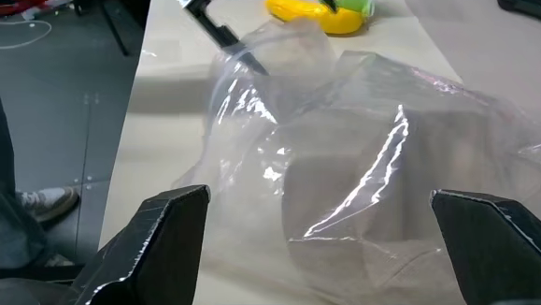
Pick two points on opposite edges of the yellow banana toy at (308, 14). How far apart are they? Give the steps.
Physical size ≈ 13.9 cm
Opposite edges: (267, 5), (360, 26)
Size in the image = sqrt((360 - 267)^2 + (26 - 5)^2) = 95 px
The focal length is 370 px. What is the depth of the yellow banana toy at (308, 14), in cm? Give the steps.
Distance = focal length * physical size / size in the image = 370 * 13.9 / 95 = 54.1 cm
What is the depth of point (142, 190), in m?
0.304
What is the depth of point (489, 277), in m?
0.075
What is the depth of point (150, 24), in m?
0.504
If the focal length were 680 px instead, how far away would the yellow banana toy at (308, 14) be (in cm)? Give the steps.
Distance = focal length * physical size / size in the image = 680 * 13.9 / 95 = 99.5 cm
